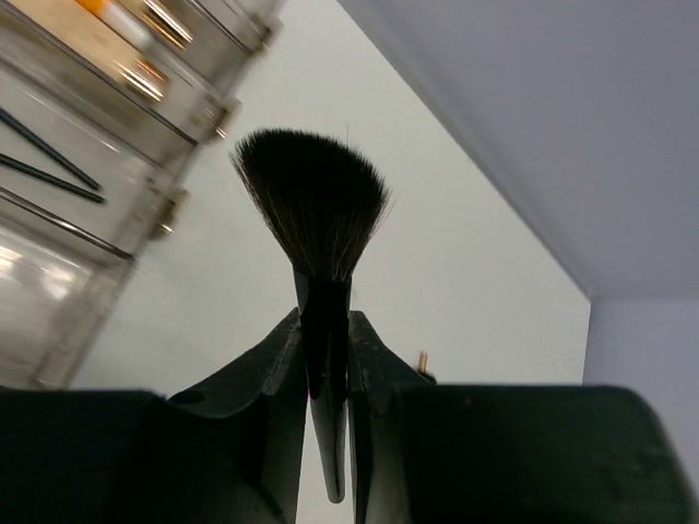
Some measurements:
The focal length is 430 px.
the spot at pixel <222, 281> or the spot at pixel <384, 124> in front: the spot at pixel <222, 281>
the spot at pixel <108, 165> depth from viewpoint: 276 millimeters
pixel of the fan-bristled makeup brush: <315, 207>
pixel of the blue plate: no blue plate in view
